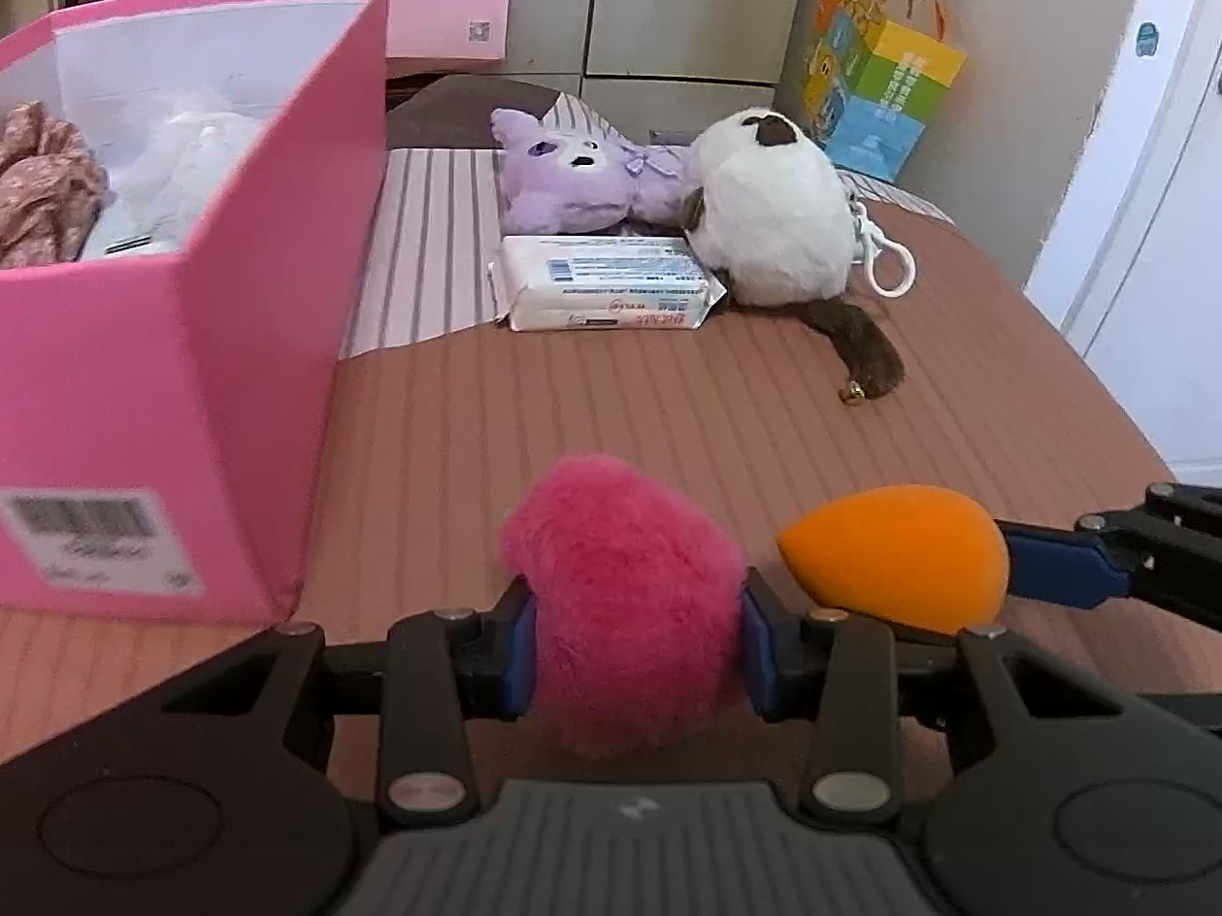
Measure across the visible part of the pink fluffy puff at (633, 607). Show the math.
True size: about 5.9 cm
Endpoints: (601, 456), (662, 743)
Size in the image = sqrt((662 - 601)^2 + (743 - 456)^2) = 293 px
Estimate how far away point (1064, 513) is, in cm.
24.4
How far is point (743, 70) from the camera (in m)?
1.091
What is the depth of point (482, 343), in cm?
26.5
